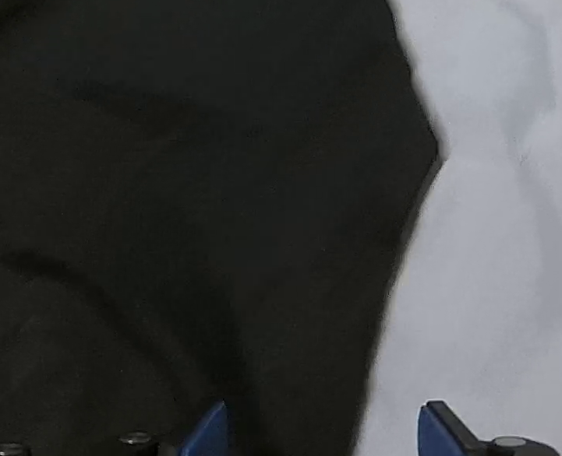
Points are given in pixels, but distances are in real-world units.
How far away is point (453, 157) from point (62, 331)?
0.624 feet

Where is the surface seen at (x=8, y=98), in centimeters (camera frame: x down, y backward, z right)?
(-8.0, -32.1, -16.5)

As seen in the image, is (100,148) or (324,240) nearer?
(324,240)

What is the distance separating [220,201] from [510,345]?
0.135m

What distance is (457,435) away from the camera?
106 millimetres

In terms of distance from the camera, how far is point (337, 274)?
233 millimetres

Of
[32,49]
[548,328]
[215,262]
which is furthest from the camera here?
[32,49]

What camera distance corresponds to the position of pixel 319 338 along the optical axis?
225 millimetres

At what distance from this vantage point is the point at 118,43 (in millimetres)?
312

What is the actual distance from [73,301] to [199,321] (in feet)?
0.196

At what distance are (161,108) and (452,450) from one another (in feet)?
0.737

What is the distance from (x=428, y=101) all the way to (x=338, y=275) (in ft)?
0.342

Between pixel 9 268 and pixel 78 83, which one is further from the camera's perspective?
pixel 78 83

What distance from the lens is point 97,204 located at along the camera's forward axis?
265 millimetres

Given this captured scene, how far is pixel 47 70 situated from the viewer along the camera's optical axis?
1.048 ft

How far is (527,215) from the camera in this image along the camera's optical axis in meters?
0.237

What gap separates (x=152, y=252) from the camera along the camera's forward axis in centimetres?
24.9

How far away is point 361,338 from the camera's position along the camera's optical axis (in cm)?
22.4

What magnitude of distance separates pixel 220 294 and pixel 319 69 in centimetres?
11.3

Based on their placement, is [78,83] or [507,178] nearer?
[507,178]

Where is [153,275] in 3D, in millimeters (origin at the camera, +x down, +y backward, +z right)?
(20, -244, -54)

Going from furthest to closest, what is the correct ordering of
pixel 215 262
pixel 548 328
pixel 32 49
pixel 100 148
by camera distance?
1. pixel 32 49
2. pixel 100 148
3. pixel 215 262
4. pixel 548 328

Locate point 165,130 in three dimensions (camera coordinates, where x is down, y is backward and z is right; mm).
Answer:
(-47, -274, -55)
